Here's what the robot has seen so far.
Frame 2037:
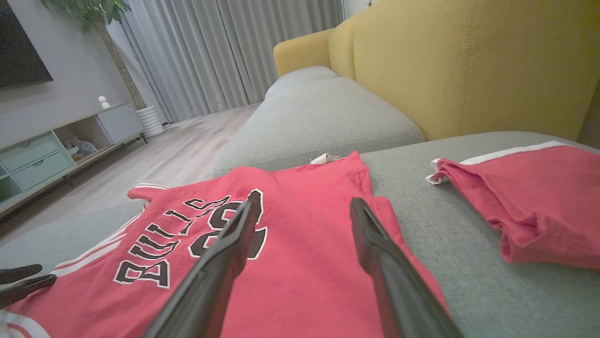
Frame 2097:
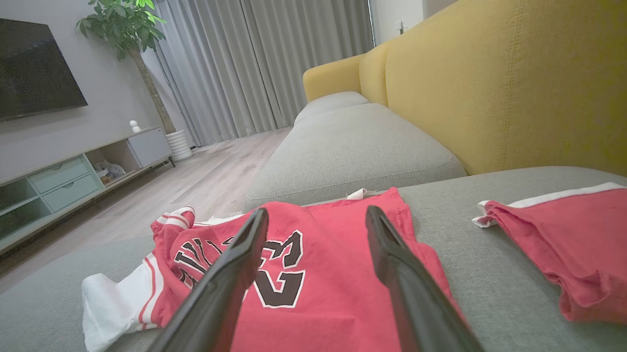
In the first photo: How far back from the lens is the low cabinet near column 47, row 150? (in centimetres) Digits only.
165

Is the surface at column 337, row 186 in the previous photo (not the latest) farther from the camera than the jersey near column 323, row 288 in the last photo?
yes

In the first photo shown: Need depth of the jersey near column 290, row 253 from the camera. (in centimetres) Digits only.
21

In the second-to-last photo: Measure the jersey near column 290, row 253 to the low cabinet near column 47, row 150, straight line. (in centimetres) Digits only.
240

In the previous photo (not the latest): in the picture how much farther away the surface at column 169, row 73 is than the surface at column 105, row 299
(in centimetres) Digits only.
303

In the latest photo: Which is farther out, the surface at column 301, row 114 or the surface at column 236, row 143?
surface at column 236, row 143

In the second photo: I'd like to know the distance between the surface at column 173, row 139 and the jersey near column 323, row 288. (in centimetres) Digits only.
329

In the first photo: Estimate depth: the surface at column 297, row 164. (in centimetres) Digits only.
56

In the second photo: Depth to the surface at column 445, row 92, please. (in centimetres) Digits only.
63

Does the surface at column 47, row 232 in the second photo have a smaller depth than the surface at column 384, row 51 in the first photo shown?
no

